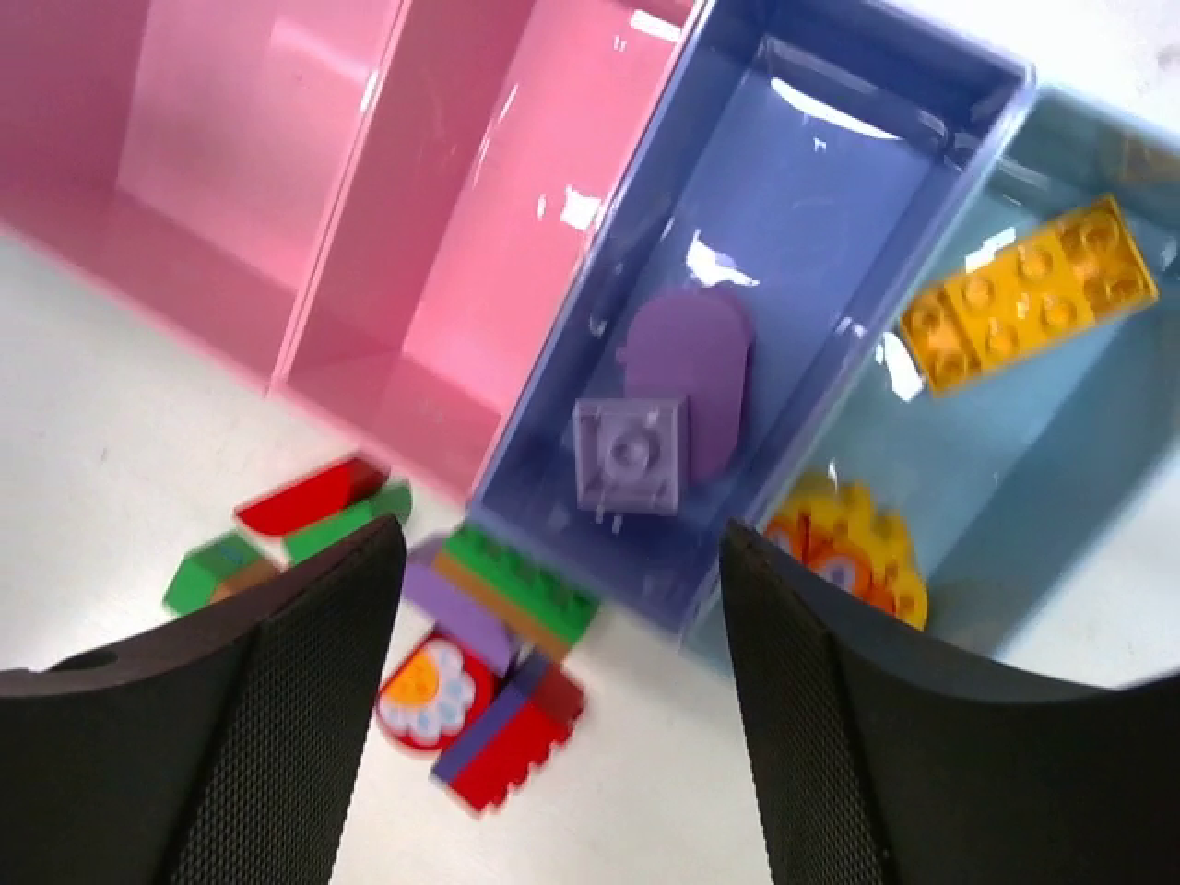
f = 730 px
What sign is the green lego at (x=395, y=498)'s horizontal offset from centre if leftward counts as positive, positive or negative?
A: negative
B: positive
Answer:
B
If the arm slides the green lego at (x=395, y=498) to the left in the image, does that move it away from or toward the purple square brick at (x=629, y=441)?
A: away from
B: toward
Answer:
A
